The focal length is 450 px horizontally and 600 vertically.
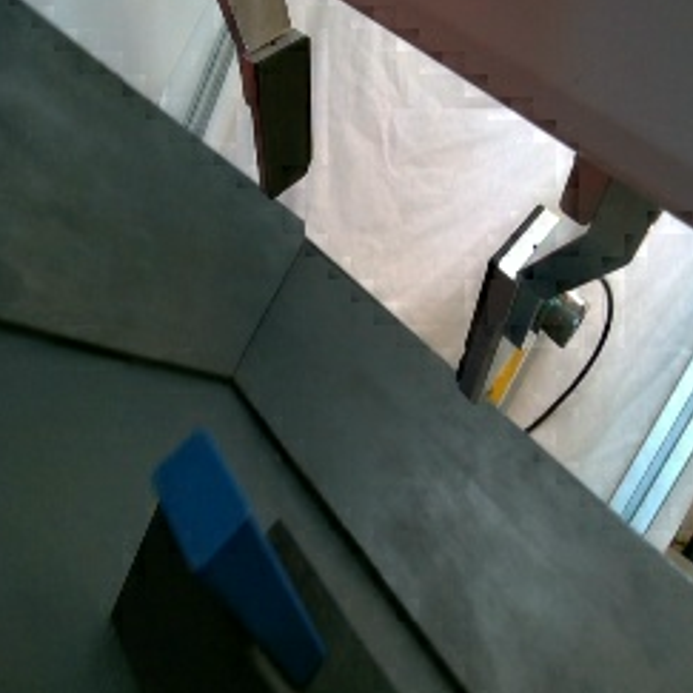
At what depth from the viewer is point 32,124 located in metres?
0.357

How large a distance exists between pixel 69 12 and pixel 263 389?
2.351 ft

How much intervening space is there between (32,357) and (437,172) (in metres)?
0.555

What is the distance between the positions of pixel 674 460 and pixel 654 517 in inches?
1.93

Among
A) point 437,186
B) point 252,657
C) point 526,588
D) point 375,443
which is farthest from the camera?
point 437,186

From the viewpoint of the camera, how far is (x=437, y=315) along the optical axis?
0.641 meters

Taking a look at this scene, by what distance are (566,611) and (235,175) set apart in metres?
0.492

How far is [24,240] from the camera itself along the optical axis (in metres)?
0.341

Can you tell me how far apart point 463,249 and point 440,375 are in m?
0.189

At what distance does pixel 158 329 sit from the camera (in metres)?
0.434

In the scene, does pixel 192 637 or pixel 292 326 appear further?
pixel 292 326

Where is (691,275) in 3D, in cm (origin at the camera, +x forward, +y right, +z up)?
(50.2, 38.8, 6.0)

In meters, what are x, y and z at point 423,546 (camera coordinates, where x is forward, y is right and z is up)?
(0.400, 0.069, -0.135)

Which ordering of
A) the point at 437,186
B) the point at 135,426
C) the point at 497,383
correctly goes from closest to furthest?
the point at 135,426
the point at 497,383
the point at 437,186

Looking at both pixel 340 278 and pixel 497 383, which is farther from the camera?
pixel 340 278

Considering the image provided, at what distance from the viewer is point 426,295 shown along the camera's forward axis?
65.5cm

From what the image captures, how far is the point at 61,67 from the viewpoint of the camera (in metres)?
0.382

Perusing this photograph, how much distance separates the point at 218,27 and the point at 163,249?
0.674 meters

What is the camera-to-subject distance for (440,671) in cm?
35.2

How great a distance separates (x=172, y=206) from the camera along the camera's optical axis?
18.32 inches

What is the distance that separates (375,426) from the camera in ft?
1.550

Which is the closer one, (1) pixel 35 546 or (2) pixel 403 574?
(1) pixel 35 546

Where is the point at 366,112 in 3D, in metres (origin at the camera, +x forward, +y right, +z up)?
(0.763, 0.034, 0.300)
